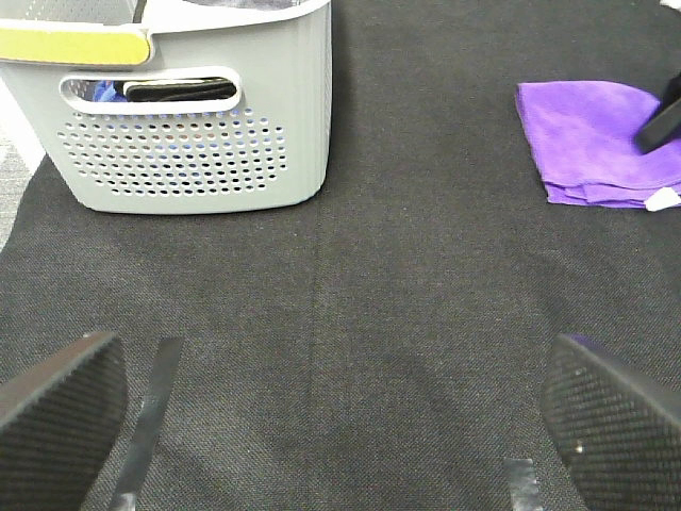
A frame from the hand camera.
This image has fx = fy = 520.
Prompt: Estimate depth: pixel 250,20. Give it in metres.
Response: Approximately 0.326m

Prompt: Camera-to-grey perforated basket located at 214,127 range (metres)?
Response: Approximately 0.389m

